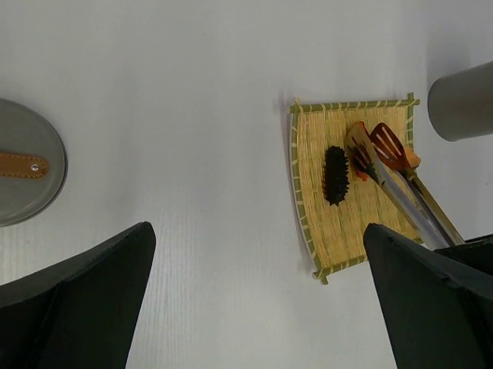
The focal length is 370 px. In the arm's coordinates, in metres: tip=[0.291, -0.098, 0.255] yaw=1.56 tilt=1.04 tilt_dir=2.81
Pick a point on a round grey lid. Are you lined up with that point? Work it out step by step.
Round grey lid: at (0, 126)
Going straight down, the gripper lands at: (150, 223)
Offset right in the picture ≈ -0.128 m
Offset up in the picture ≈ 0.080 m
Picture right, in the arm's axes = (cos(yaw), sin(yaw)) = (cos(1.56), sin(1.56)) = (0.011, 1.000)
Picture up, in the arm's axes = (-sin(yaw), cos(yaw)) = (-1.000, 0.011)
Move = offset right × picture right + offset up × picture up = -0.128 × (0.011, 1.000) + 0.080 × (-1.000, 0.011) = (-0.081, -0.127) m
New position = tip + move = (0.291, -0.098) + (-0.081, -0.127) = (0.210, -0.225) m
Length of the move = √((-0.081)² + (-0.127)²) = 0.151 m
Lined up (within 0.02 m)? 0.151 ≥ 0.02, so no
